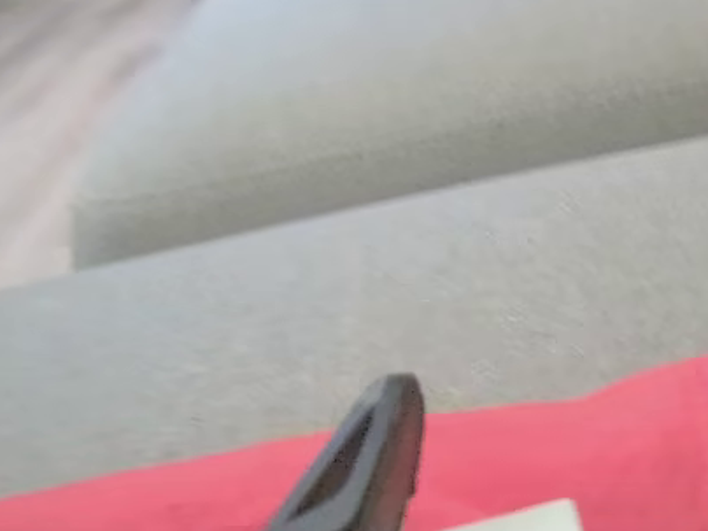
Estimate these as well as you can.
Pixel 148,526 appears at a camera distance of 20.5 cm.
The depth of pixel 635,400 is 18.8 cm.
Measured from the camera, pixel 349,191 sits behind pixel 668,400 by 35.1 cm.
Pixel 190,325 lies at a distance from pixel 349,191 of about 22.3 cm.
The depth at pixel 701,149 is 34.1 cm.
Measured point to point, pixel 668,400 and pixel 333,298 are 15.3 cm apart.
